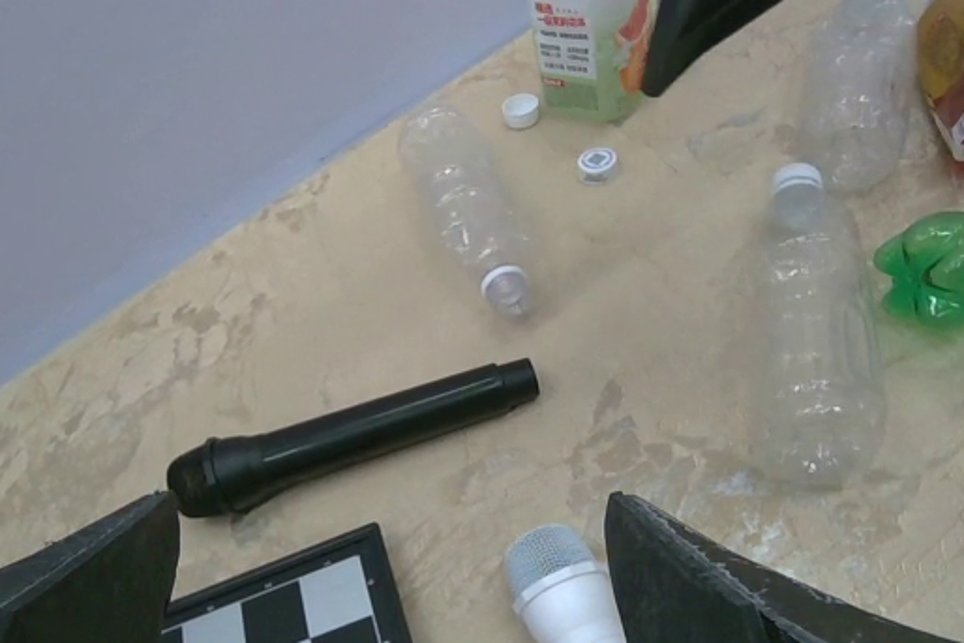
With the camera unmoved, the horizontal direction the bottle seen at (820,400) must move in to be centred is left.
In this shot, the vertical image direction of the bottle with respect to the white microphone is up.
In the image, the white microphone is, relative to the bottle, on the left.
